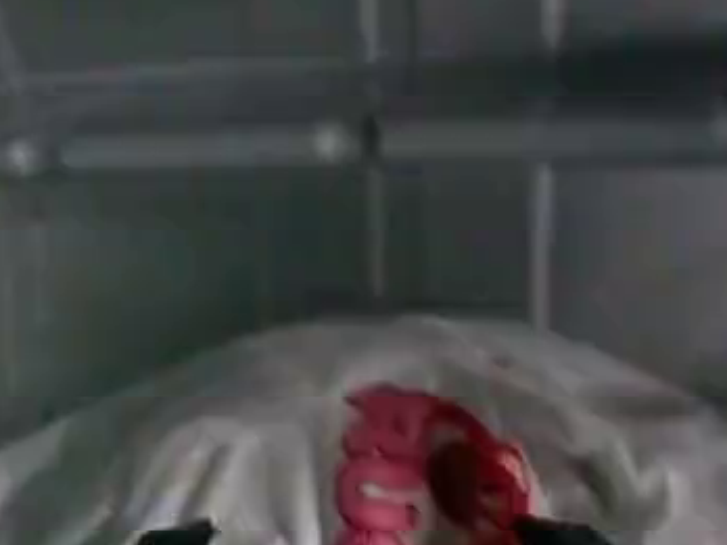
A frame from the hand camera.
The camera sees point (191, 132) at a depth of 33 centimeters.
The camera sees point (1, 170) at a depth of 34 centimeters.
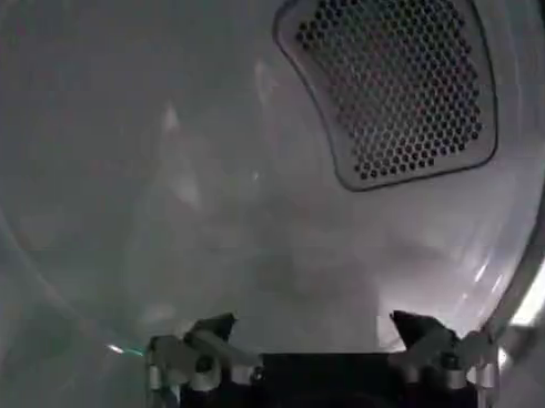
The camera sees the drum at (159, 199) at a depth of 35 centimeters.
The camera sees point (252, 51) at a depth of 33 centimeters.
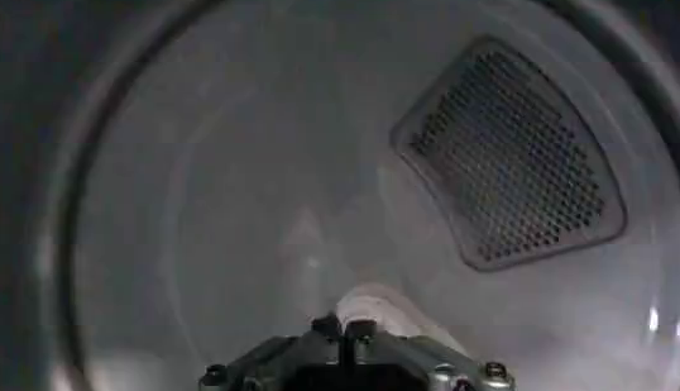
The camera sees the perforated vent at (506, 152) at a depth of 44 centimeters.
The camera sees point (541, 106) at a depth of 44 centimeters.
